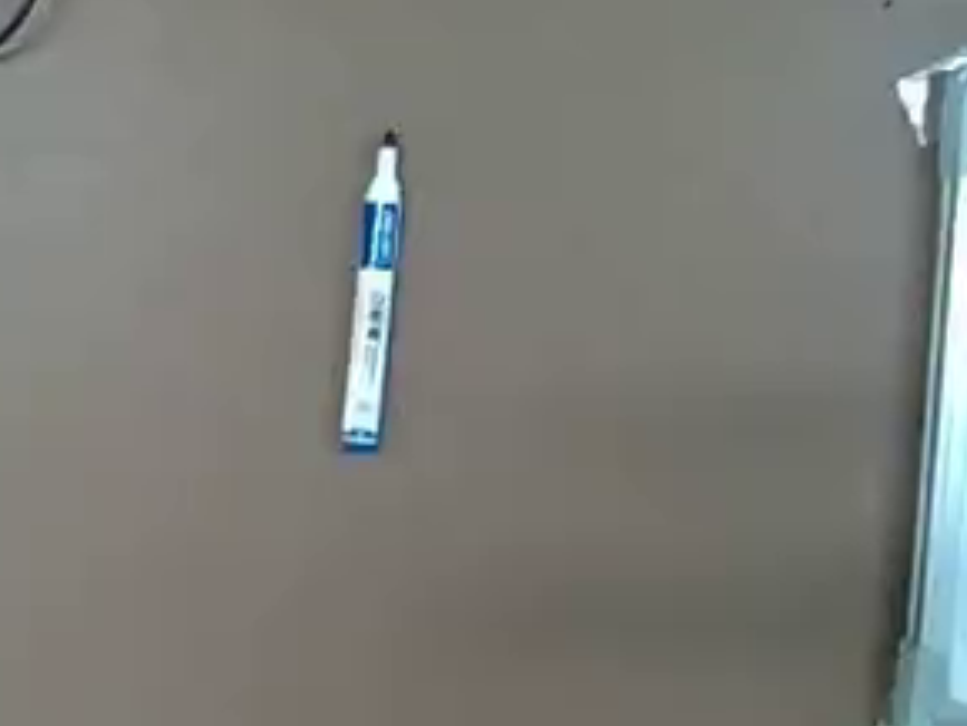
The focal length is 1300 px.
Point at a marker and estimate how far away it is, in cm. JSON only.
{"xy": [383, 199], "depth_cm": 55.3}
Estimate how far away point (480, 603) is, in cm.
58.7
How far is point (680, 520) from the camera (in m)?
0.578
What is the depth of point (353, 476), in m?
0.579
